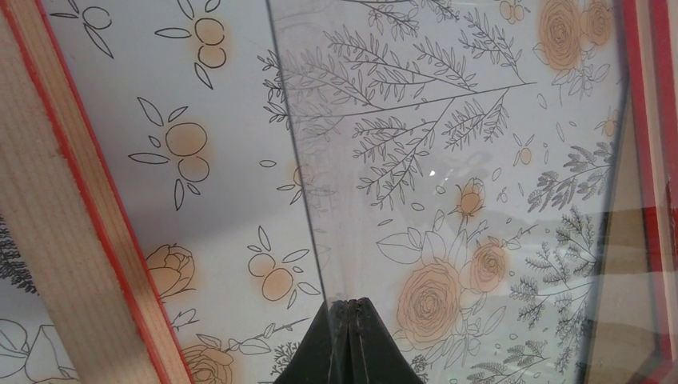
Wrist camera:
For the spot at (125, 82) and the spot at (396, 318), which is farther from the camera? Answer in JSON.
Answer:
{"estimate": "spot at (396, 318)"}
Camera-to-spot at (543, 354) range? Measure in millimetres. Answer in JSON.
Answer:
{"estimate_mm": 208}
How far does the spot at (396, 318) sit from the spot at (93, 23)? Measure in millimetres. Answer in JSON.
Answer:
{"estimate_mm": 155}
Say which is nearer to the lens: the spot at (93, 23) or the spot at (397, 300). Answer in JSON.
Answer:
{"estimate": "spot at (93, 23)"}
